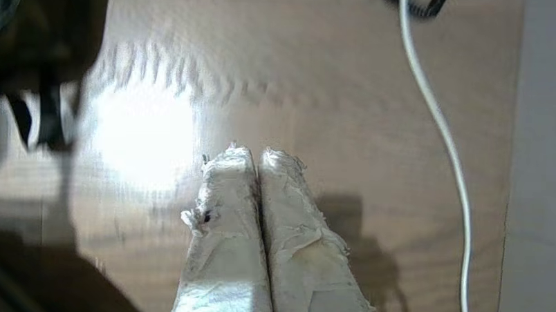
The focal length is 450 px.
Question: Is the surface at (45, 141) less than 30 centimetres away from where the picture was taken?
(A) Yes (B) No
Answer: B

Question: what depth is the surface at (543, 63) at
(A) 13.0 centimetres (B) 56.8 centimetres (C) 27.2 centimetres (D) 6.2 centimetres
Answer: B

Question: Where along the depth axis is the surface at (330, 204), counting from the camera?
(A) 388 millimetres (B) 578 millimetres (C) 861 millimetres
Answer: B

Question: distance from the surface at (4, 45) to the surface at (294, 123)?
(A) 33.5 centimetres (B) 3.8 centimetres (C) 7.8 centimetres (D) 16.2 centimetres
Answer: A

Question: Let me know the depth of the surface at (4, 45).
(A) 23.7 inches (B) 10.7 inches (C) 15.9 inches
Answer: C

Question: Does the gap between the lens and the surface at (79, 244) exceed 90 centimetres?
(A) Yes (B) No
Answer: B

